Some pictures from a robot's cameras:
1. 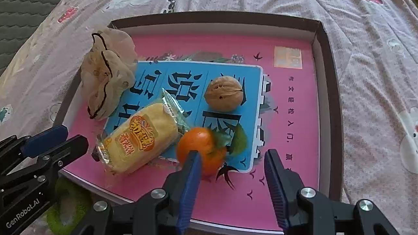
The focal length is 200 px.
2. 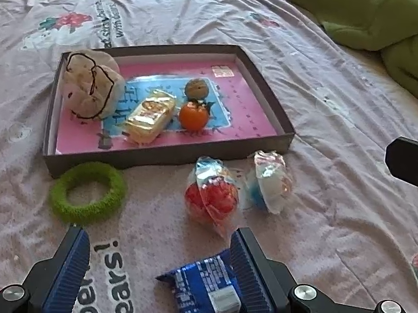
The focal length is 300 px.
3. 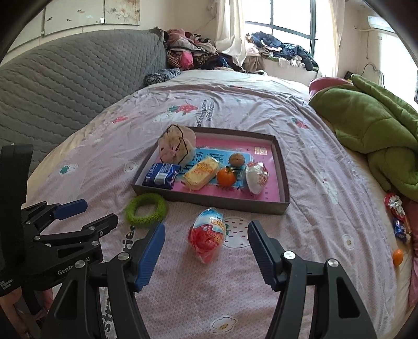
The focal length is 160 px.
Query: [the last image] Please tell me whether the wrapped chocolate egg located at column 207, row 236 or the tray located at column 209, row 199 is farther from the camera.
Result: the tray
